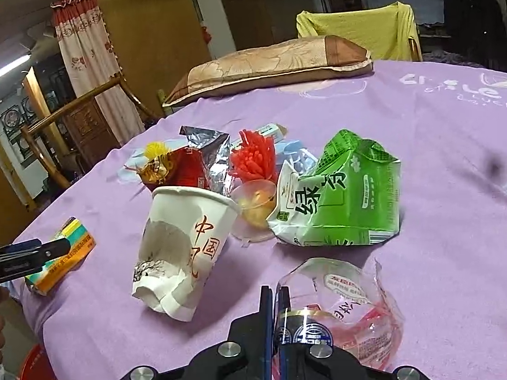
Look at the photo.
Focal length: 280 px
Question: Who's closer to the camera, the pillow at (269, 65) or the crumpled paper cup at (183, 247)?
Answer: The crumpled paper cup is nearer.

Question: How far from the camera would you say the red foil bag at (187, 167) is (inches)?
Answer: It's roughly 10.5 in from the lens.

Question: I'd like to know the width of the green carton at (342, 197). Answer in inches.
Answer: Probably around 3.8 in.

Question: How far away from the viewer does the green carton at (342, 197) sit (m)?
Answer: About 0.177 m.

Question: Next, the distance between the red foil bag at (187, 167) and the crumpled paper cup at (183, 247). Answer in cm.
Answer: That's roughly 11.7 cm.

